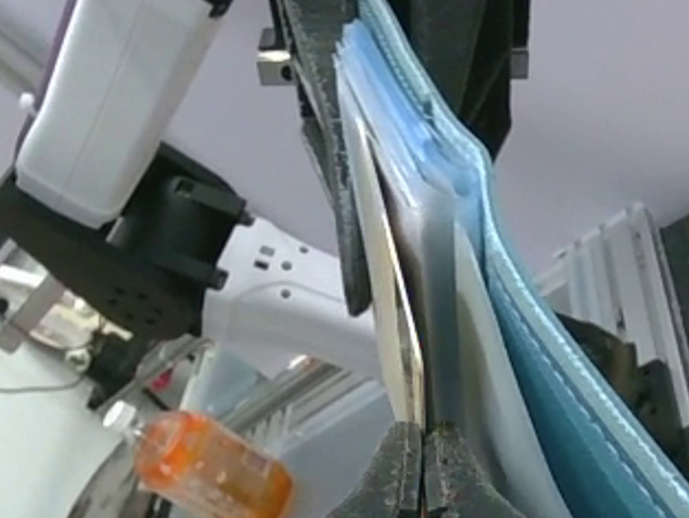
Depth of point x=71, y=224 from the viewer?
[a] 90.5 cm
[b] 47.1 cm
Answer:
b
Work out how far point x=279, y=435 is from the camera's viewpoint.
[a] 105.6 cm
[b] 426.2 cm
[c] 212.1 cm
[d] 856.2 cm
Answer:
a
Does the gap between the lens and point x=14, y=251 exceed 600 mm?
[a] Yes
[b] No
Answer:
a
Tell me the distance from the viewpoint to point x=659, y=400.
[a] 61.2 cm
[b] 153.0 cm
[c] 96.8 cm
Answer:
a
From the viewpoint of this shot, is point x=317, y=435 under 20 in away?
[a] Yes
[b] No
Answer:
b
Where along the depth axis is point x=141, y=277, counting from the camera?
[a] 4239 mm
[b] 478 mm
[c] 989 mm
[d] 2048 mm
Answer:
b
